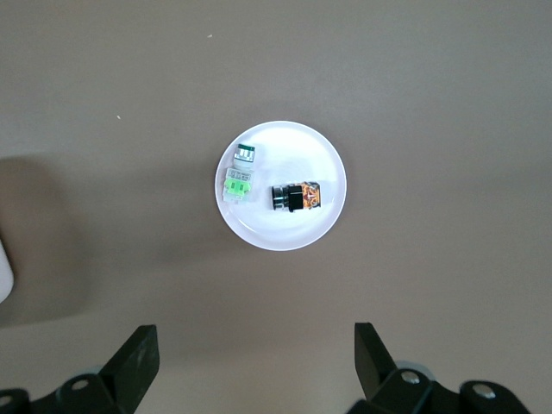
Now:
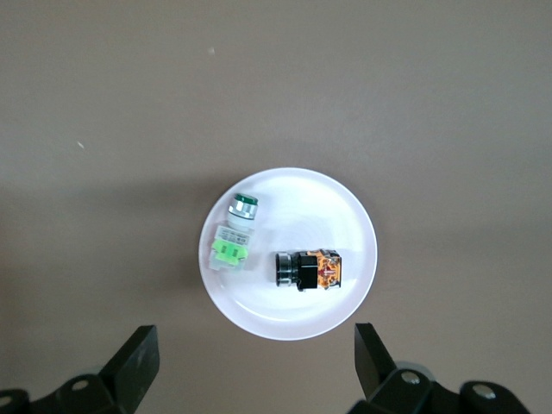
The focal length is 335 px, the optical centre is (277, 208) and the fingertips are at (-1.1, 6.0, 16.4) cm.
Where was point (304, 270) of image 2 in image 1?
[293, 196]
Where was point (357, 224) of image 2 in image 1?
[331, 161]
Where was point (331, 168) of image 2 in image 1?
[308, 119]
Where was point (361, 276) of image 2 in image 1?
[336, 199]
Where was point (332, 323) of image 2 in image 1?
[316, 236]
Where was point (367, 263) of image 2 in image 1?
[340, 189]
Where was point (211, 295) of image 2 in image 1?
[227, 221]
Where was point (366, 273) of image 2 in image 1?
[340, 197]
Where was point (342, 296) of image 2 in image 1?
[323, 216]
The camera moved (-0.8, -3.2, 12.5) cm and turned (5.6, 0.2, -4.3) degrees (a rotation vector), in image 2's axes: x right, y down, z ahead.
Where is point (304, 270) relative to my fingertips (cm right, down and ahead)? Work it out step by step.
Same point in image 1: (293, 196)
Lens distortion: small
Corrected for the turn = (293, 196) rotated by (-5.6, -0.2, 4.3) degrees = (291, 230)
Shift in y = 230 - 270 = -40 px
Pixels from centre = 230 - 208 = 22 px
Depth = (focal length * move down - pixels from centre * move ahead) / shift = (335 * (-3.2) - 22 * 12.5) / (-40) = (-1072 - 275) / (-40) = -1347 / (-40) = 33.7 cm
Right of the camera = (x - centre x) * depth / focal length = (304 - 277) * 33.7 / 335 = 2.7 cm
Down from the camera = (y - centre y) * depth / focal length = (270 - 208) * 33.7 / 335 = 6.2 cm
Offset = (right, down, depth) - fingertips = (2.7, 6.2, 33.7) - (-1.1, 6.0, 16.4) = (3.8, 0.2, 17.3) cm
If I closed now, would that point be between the fingertips? no
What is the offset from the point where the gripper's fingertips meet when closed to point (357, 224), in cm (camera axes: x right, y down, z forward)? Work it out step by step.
Same point in image 1: (331, 161)
Lens distortion: small
Corrected for the turn = (331, 161) rotated by (-5.6, -0.2, 4.3) degrees = (331, 198)
Shift in x = 331 - 357 = -26 px
Pixels from centre = 331 - 277 = 54 px
Depth = (focal length * move right - pixels from centre * move ahead) / shift = (335 * (-0.8) - 54 * 12.5) / (-26) = (-268 - 675) / (-26) = -943 / (-26) = 36.3 cm
Right of the camera = (x - centre x) * depth / focal length = (357 - 277) * 36.3 / 335 = 8.7 cm
Down from the camera = (y - centre y) * depth / focal length = (224 - 208) * 36.3 / 335 = 1.7 cm
Offset = (right, down, depth) - fingertips = (8.7, 1.7, 36.3) - (-1.1, 6.0, 16.4) = (9.8, -4.3, 19.9) cm
If I closed now, would that point be between the fingertips? no
